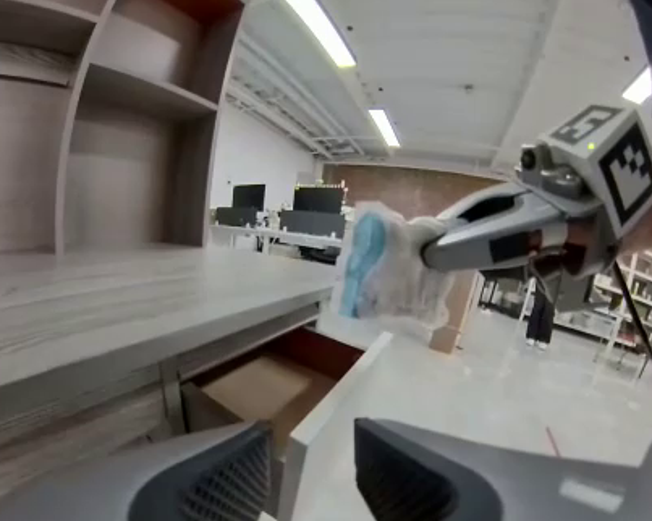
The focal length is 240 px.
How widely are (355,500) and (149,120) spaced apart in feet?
3.562

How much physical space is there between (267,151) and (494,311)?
4994 millimetres

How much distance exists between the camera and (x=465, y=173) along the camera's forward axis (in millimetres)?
4352

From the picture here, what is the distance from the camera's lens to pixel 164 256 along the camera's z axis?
28.5 cm

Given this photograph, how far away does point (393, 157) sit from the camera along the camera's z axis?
192.46 inches

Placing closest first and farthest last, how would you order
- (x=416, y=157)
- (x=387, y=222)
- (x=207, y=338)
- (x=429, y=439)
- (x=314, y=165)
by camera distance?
(x=429, y=439), (x=207, y=338), (x=387, y=222), (x=416, y=157), (x=314, y=165)

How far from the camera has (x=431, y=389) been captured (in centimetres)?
129.6

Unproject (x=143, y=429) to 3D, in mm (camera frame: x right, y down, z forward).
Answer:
(-118, 103, 107)

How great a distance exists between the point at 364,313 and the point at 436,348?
2.058m

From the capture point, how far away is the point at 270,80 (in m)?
2.867

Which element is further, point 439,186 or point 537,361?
point 439,186

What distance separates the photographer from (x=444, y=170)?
451.6 centimetres

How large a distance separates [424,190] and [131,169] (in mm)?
5007

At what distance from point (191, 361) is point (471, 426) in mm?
1425

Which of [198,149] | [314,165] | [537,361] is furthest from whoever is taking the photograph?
[314,165]

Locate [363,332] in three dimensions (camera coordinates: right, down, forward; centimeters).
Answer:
(33.5, 63.2, 207.3)

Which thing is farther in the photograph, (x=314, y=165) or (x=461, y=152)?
(x=314, y=165)

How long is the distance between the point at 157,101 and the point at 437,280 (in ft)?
1.727

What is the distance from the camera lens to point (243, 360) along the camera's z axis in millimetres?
286

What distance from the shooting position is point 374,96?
325.0 centimetres

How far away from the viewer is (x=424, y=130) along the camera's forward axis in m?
3.877

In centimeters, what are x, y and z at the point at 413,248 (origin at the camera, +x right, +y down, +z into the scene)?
(6.6, -1.0, 18.0)

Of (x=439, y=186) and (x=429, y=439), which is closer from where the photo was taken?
(x=429, y=439)
